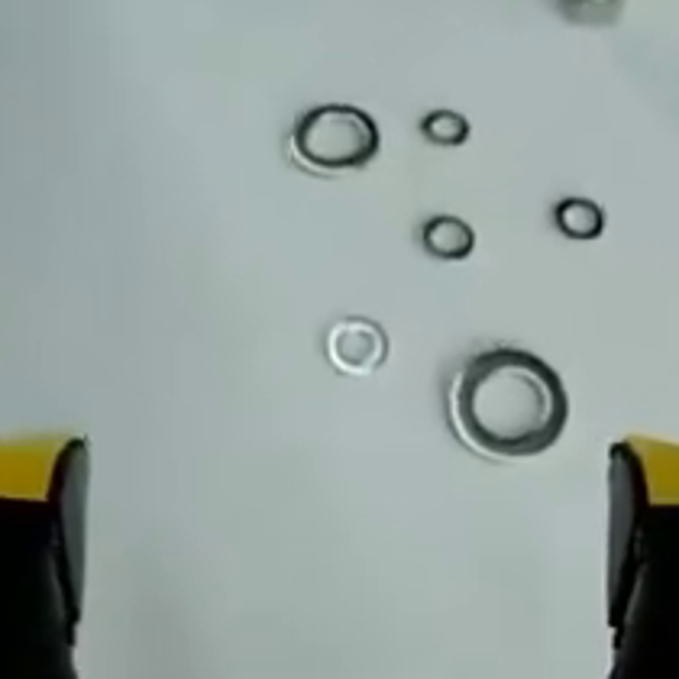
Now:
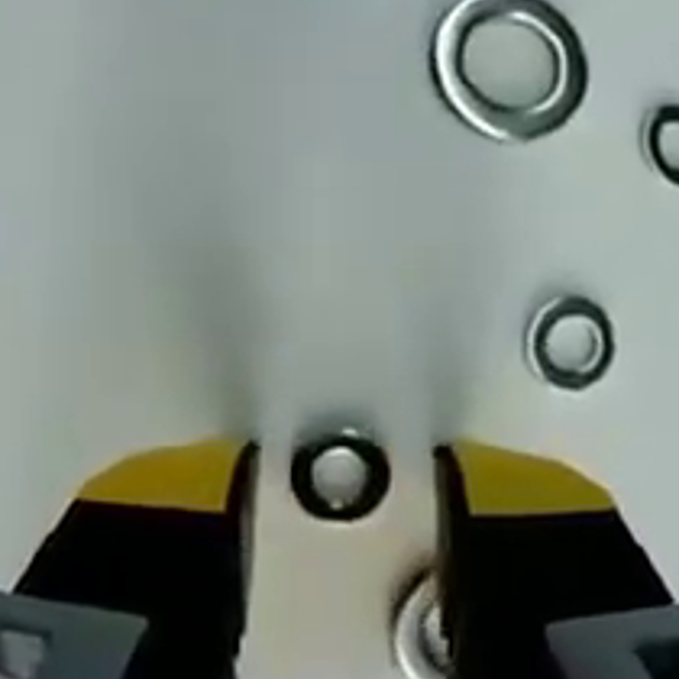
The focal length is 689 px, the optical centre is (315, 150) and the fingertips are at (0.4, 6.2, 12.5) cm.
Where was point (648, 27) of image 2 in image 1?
[398, 76]
